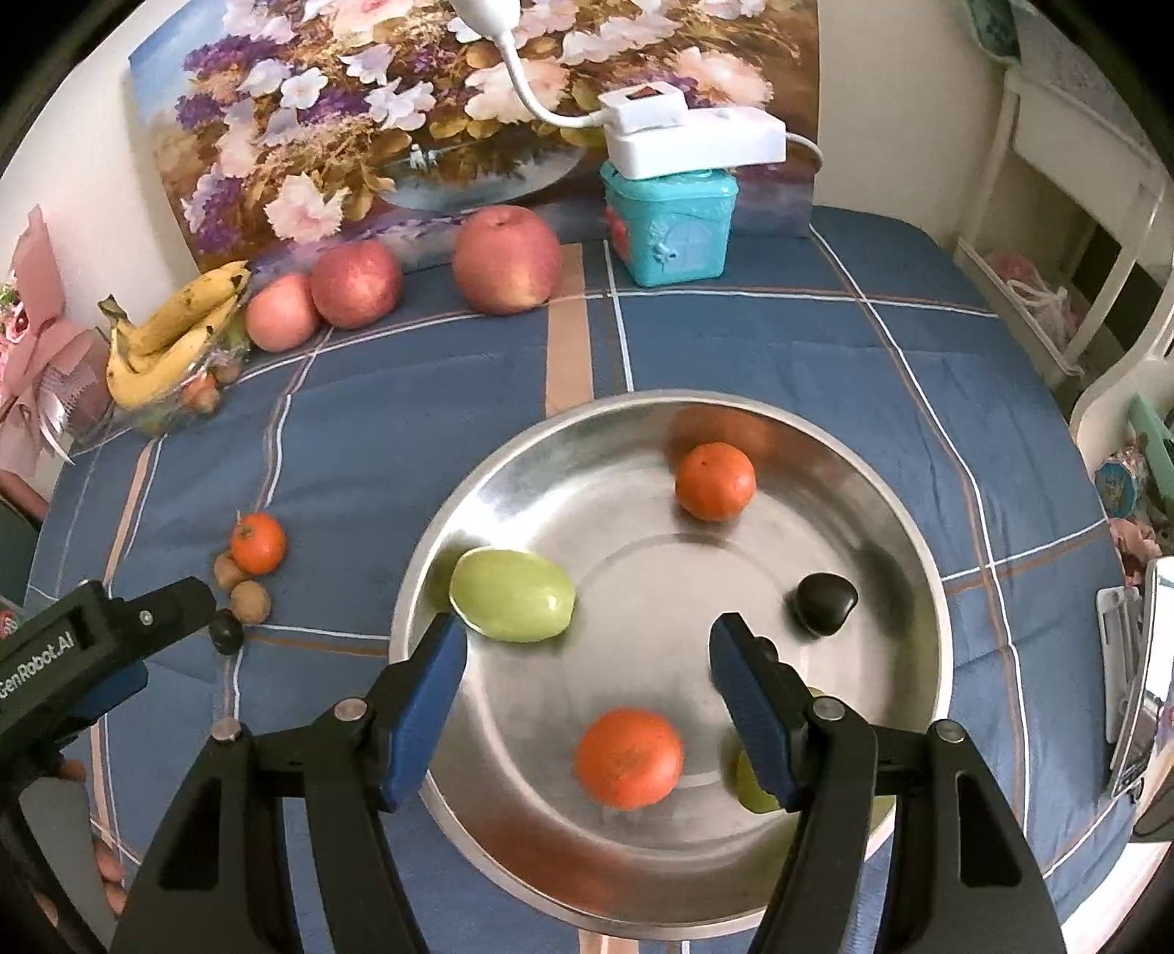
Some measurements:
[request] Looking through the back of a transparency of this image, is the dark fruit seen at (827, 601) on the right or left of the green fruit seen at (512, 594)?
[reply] left
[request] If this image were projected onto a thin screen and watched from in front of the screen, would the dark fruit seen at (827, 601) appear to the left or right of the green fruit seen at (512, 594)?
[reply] right
